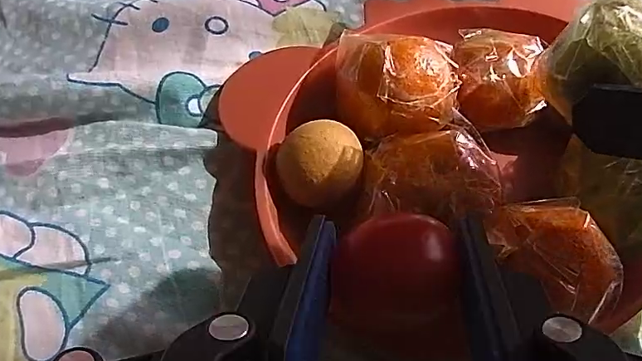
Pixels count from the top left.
Find the distance between the small tan round fruit seen at 320,159 and the orange bowl seen at 284,88. In millimetres, please. Roughly is fine. Format: JSON
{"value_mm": 34}
How wide is the small tan round fruit, so I know how far to open the claw, in millimetres? Roughly is fine. Format: JSON
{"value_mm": 27}
